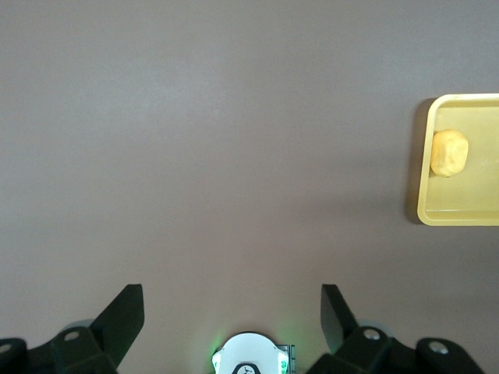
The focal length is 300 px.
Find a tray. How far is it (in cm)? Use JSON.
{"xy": [463, 199], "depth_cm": 62.8}
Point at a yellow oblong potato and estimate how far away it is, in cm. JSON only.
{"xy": [449, 147], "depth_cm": 57.3}
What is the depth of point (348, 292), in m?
0.69
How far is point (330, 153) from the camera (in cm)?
62.3
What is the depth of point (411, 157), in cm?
61.5
